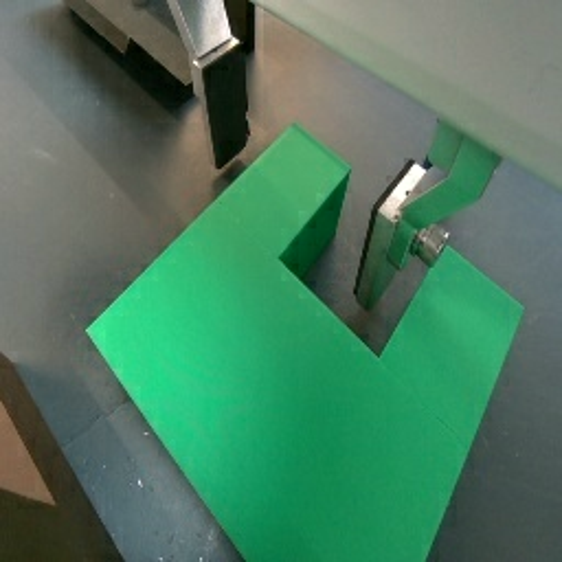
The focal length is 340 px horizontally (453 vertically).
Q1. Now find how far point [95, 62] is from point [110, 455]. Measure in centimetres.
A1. About 17.8 centimetres, straight-line.

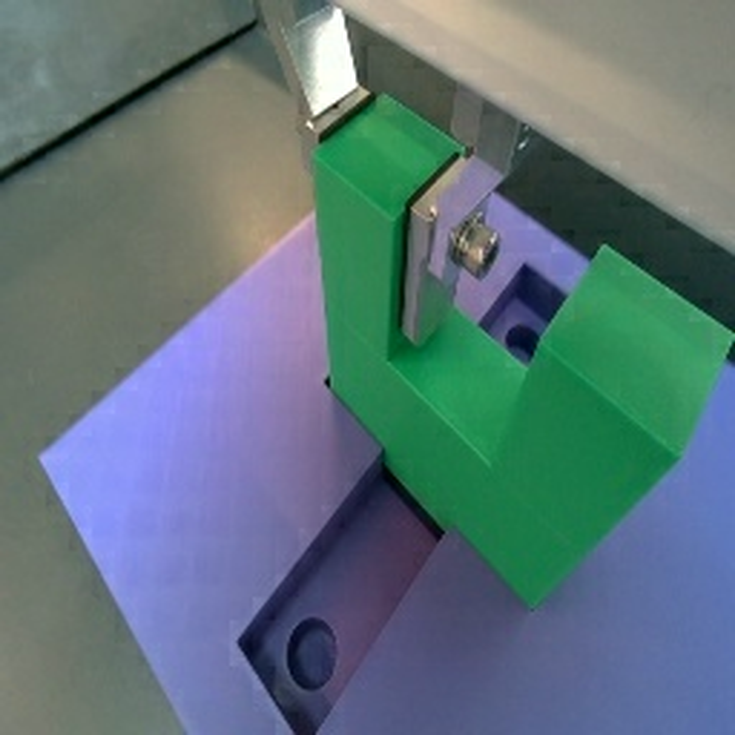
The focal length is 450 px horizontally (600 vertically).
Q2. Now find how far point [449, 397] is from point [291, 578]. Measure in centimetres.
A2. About 7.8 centimetres, straight-line.

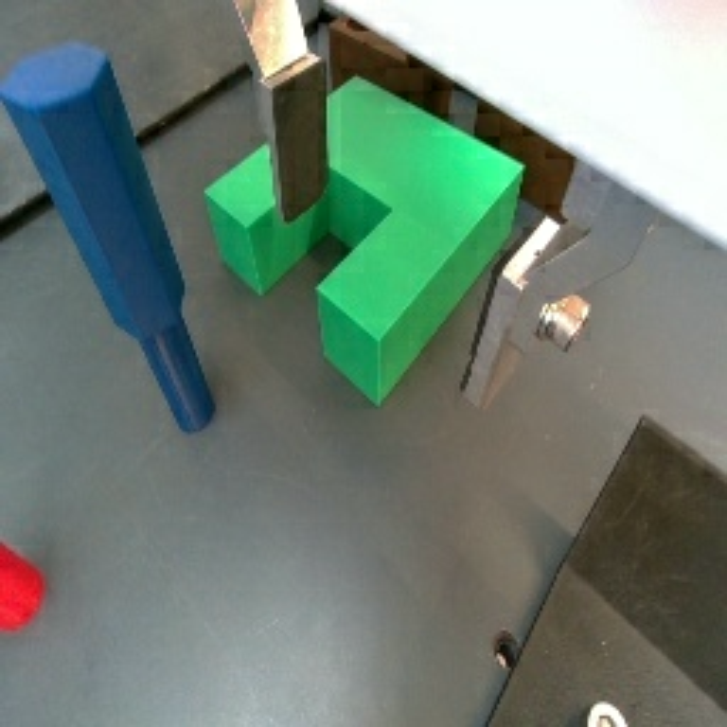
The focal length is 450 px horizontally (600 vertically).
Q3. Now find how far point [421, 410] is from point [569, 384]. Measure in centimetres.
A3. About 6.0 centimetres, straight-line.

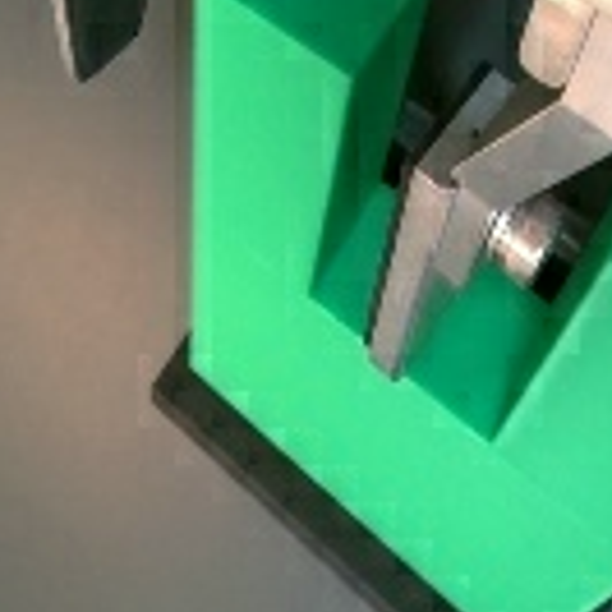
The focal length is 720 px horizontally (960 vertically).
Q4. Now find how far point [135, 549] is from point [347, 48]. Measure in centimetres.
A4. About 18.0 centimetres, straight-line.

